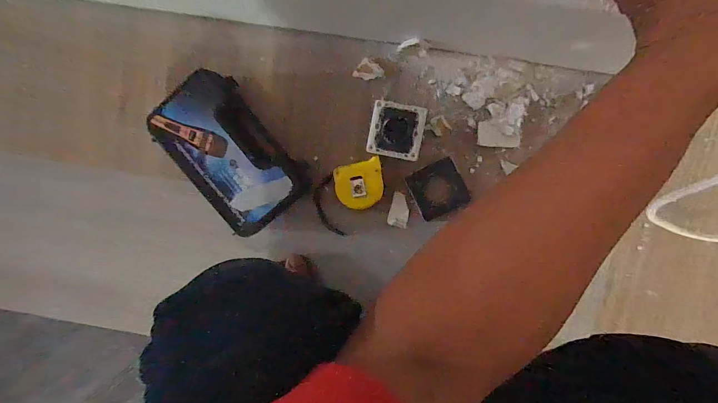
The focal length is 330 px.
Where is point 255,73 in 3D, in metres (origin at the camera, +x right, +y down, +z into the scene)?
(-0.169, -0.210, 0.541)

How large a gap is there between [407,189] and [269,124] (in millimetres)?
251

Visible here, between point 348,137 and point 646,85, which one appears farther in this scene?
point 348,137

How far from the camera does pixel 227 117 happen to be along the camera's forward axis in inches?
20.24

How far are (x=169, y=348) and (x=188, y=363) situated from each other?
0.061ft

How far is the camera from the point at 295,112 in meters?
0.552

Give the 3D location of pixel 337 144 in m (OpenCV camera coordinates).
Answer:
(-0.036, -0.098, 0.561)

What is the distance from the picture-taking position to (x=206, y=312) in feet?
0.847

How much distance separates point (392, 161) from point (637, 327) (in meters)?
0.492

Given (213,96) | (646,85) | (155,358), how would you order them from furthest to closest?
(213,96) > (155,358) > (646,85)

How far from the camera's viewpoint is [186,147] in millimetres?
506

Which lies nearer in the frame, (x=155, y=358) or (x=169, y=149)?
(x=155, y=358)

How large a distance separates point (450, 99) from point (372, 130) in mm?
138

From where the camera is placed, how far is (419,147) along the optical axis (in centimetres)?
51.8

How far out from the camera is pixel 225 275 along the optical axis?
0.886 feet

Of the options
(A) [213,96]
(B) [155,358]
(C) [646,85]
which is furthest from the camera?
(A) [213,96]

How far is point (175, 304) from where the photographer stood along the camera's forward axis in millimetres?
243

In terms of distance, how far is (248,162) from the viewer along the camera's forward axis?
511 mm

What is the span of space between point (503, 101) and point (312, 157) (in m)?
0.320

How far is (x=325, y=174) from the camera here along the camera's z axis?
1.852ft

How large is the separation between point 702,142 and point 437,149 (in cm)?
40.2

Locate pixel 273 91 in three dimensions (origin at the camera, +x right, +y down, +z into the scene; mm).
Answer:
(-141, -182, 546)

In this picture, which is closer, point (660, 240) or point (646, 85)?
point (646, 85)
